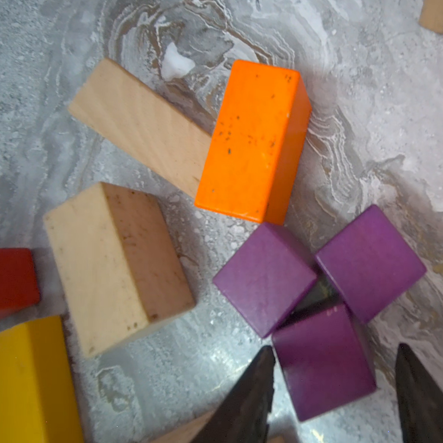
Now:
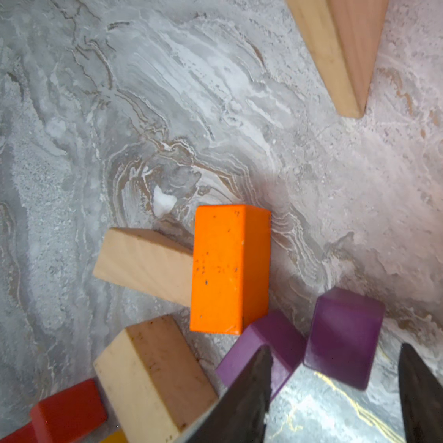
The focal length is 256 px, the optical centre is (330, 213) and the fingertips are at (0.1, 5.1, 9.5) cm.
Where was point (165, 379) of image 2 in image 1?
[140, 259]
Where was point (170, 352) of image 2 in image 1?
[150, 233]
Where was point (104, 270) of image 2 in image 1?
[86, 109]
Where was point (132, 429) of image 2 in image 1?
[81, 305]
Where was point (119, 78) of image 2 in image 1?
out of view
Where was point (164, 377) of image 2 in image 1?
[140, 256]
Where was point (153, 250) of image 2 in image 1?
[156, 106]
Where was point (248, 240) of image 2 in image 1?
[292, 117]
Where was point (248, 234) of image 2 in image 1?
[295, 110]
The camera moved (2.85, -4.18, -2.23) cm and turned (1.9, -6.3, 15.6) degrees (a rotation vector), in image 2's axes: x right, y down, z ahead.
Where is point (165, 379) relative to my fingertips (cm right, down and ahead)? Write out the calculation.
Same point in image 1: (140, 259)
Lens distortion: small, but non-square pixels can throw off triangulation
Estimated depth ≈ 13.5 cm
Right of the camera ≈ -8.7 cm
Down from the camera ≈ 8.2 cm
Offset = (right, down, depth) - fingertips = (-8.7, 8.2, 13.5) - (0.1, 5.1, 9.5) = (-8.8, 3.1, 4.0) cm
Would the fingertips close on that exact spot? no
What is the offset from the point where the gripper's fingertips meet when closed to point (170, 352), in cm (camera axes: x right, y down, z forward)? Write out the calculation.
Same point in image 1: (150, 233)
Lens distortion: small, but non-square pixels can throw off triangulation
Estimated depth ≈ 14.6 cm
Right of the camera ≈ -9.2 cm
Down from the camera ≈ 7.4 cm
Offset = (right, down, depth) - fingertips = (-9.2, 7.4, 14.6) - (0.1, 5.1, 9.5) = (-9.3, 2.3, 5.1) cm
Would the fingertips close on that exact spot? no
